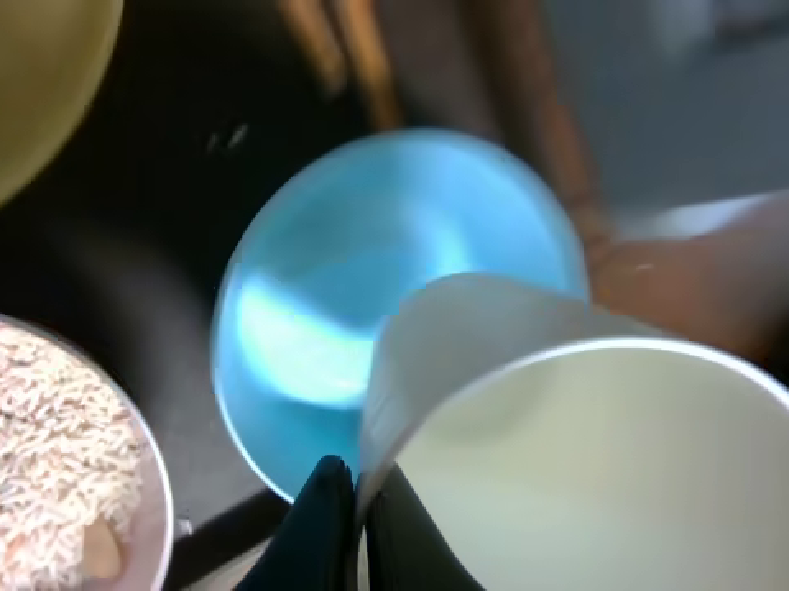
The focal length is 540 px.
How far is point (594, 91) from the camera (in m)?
0.20
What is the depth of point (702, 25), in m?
0.16
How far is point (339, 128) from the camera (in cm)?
18.9
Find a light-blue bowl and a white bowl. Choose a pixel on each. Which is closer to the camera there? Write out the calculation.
Light-blue bowl: pixel (378, 279), depth ~ 20.1 cm
White bowl: pixel (610, 462), depth ~ 13.2 cm
Compare the depths: 13.2 < 20.1
Closer to the camera: white bowl
